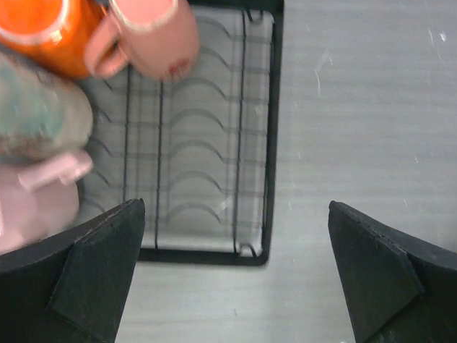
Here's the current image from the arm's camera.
If the pink mug seen at <148, 22> were stacked directly on top of the orange mug seen at <44, 26>, which way would the pink mug seen at <148, 22> have to shift sideways in the image: right or left? Answer: left
Horizontally in the camera view, the space between the pink mug seen at <148, 22> and the orange mug seen at <44, 26> lies on which side of the orange mug seen at <44, 26>, right or left? Answer: right
